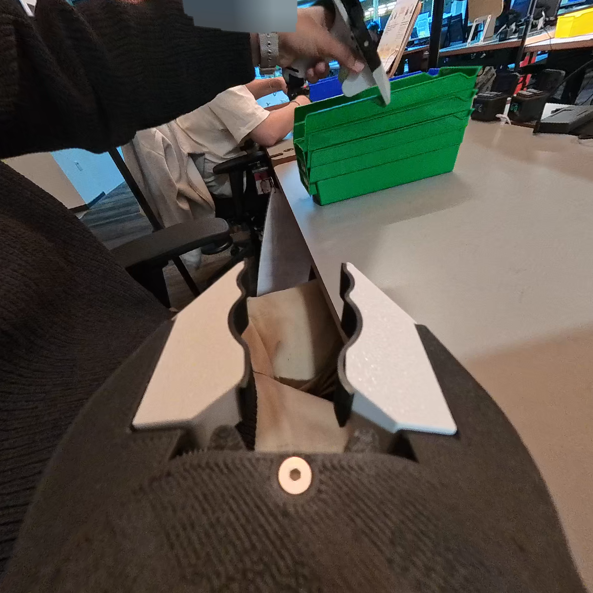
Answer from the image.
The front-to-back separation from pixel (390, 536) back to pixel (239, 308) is 2.2in.
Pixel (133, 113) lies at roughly 14.7in from the camera.
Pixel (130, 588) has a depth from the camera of 1.6in.
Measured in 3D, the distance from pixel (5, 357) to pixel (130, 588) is 8.6in.
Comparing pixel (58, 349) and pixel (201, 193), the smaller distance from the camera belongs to pixel (58, 349).
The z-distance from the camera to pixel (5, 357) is 7.1in.
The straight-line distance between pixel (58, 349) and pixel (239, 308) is 8.0in.
